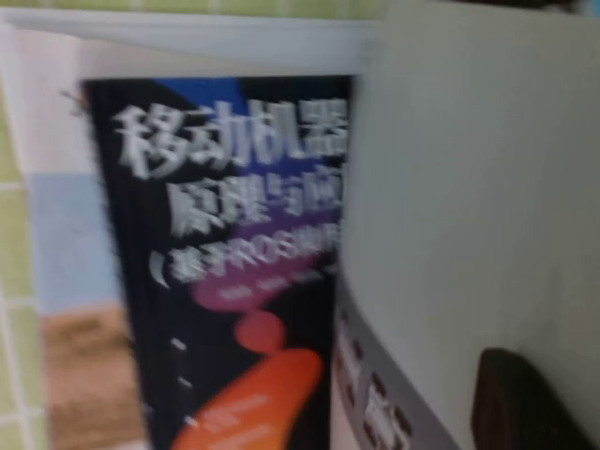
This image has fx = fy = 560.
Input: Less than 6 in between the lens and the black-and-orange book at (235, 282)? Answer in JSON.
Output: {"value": false}
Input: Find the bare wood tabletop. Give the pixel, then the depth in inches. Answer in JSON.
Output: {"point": null, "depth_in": null}
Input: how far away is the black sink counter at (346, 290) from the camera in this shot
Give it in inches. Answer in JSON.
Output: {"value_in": null}
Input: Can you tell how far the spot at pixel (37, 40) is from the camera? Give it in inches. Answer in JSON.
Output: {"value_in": 8.9}
